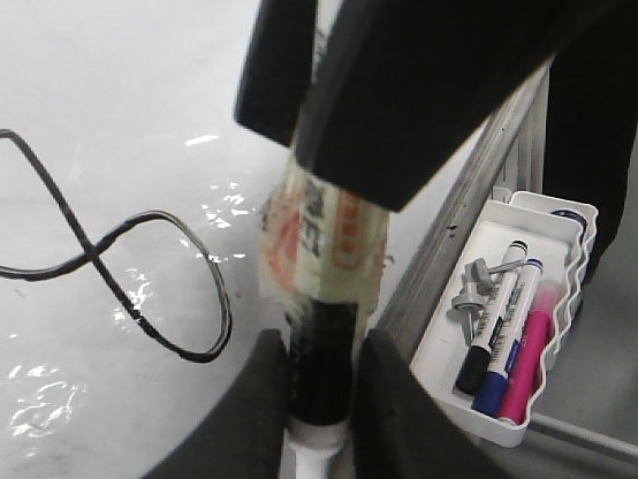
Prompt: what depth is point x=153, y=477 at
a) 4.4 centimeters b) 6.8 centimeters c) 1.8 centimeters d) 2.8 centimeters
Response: b) 6.8 centimeters

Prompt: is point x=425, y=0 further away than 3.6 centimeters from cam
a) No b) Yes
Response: b) Yes

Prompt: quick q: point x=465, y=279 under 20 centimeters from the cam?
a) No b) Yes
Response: a) No

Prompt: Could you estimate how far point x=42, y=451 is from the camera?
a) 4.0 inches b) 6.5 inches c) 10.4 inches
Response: b) 6.5 inches

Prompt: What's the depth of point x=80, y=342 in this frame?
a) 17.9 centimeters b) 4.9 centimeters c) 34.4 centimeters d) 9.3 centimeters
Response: a) 17.9 centimeters

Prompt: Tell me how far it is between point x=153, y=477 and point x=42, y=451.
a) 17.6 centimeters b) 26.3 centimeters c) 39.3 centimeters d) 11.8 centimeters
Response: d) 11.8 centimeters

